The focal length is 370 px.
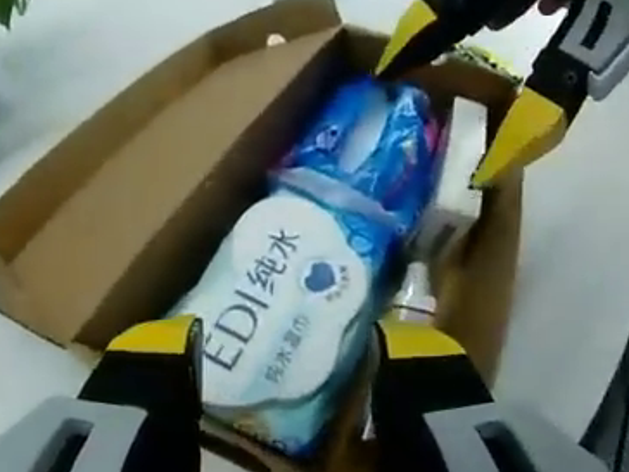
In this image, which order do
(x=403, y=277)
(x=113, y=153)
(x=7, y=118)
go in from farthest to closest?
(x=7, y=118) → (x=113, y=153) → (x=403, y=277)

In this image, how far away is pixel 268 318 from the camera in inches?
6.29

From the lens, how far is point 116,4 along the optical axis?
0.466 m

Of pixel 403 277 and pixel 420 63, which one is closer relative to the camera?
pixel 420 63

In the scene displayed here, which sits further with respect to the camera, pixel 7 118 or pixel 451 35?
pixel 7 118

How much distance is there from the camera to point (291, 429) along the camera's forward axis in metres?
0.145

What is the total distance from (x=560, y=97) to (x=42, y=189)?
313mm

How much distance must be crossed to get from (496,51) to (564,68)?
16.55 inches

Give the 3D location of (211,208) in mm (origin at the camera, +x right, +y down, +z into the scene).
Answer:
(-52, -13, 181)

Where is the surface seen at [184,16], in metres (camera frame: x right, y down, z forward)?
(-0.186, -0.312, 0.435)

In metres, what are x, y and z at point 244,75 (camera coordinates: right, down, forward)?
(-0.055, -0.128, 0.270)

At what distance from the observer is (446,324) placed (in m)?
0.208

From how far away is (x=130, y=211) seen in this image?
0.180 meters

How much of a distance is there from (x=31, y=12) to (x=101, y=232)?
27.02 inches

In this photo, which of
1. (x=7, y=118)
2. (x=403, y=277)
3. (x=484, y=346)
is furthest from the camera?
(x=7, y=118)

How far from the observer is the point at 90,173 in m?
0.248

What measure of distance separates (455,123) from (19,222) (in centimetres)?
32.4

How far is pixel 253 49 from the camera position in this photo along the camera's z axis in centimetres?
31.9

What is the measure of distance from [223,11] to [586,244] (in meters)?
0.538

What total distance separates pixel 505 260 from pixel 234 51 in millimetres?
311

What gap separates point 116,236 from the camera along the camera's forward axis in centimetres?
16.7

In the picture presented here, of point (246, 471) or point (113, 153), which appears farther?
point (113, 153)

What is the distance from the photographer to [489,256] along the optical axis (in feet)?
0.635
